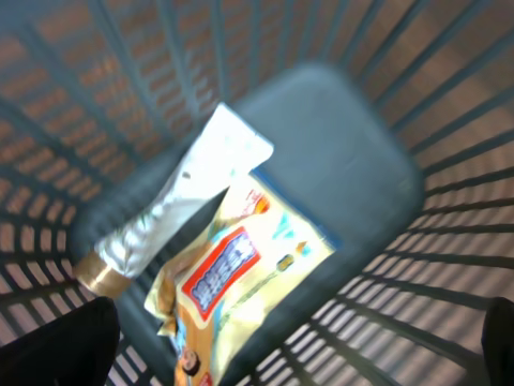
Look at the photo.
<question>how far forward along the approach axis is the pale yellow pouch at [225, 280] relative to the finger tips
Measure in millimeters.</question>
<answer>Looks like 198 mm.</answer>
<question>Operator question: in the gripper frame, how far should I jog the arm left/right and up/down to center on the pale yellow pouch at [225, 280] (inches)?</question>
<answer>To center the pale yellow pouch at [225, 280] on the tool axis, the gripper moves 2.7 in to the left and 6.0 in down.</answer>
